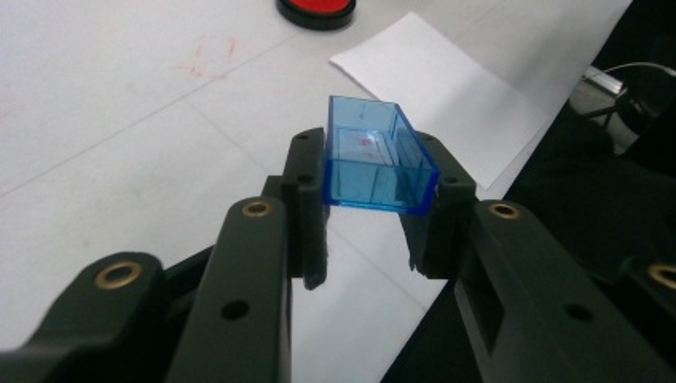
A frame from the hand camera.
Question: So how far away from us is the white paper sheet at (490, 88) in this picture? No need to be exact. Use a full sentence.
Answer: The white paper sheet at (490, 88) lies at roughly 11 inches from the camera.

